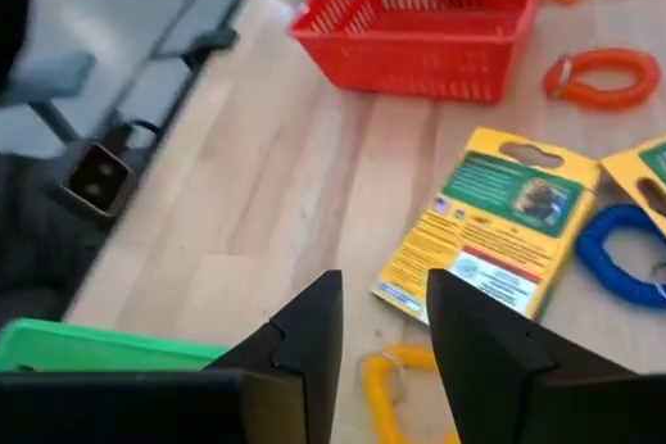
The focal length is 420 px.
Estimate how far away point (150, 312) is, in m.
0.259
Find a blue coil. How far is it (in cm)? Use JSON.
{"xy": [637, 259], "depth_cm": 18.5}
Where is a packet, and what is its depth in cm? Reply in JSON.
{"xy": [488, 239], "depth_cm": 20.0}
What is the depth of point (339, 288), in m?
0.091
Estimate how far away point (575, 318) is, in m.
0.180
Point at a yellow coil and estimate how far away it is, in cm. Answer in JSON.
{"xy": [383, 375], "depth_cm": 19.0}
